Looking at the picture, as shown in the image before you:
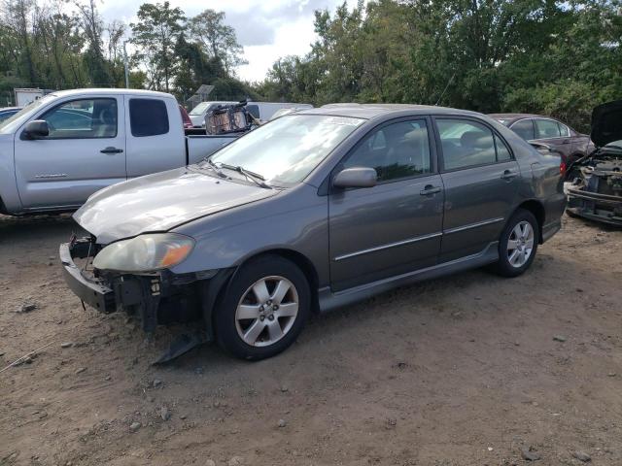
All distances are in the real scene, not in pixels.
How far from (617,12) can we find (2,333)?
2144 centimetres

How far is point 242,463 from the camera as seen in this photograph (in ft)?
8.50

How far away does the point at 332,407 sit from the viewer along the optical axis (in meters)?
3.04

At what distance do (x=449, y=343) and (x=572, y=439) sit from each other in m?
1.16

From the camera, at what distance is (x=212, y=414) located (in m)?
2.97

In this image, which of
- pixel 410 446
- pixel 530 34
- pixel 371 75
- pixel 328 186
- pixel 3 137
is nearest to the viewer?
pixel 410 446

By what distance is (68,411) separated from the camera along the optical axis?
118 inches

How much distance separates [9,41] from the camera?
4581 centimetres

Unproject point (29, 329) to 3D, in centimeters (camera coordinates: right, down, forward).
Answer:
(-214, 74, 399)

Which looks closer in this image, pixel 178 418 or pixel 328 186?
pixel 178 418

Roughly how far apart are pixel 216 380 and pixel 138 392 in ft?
1.52

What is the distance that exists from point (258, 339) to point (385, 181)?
5.10 feet

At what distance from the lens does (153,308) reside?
10.3 ft

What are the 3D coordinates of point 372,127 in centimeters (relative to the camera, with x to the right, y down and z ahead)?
(47, -81, 402)

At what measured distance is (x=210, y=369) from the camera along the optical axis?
3.40 metres

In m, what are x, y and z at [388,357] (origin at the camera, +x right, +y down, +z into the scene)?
(0.54, 0.86, 3.63)

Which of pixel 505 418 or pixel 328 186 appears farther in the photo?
pixel 328 186

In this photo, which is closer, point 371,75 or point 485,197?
point 485,197

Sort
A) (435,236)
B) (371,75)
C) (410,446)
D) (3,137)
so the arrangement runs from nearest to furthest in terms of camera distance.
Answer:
(410,446), (435,236), (3,137), (371,75)

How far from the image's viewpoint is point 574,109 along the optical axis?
1833 centimetres

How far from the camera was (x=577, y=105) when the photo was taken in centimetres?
1827

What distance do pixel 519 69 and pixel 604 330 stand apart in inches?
733

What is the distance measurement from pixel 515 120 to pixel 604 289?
6572mm
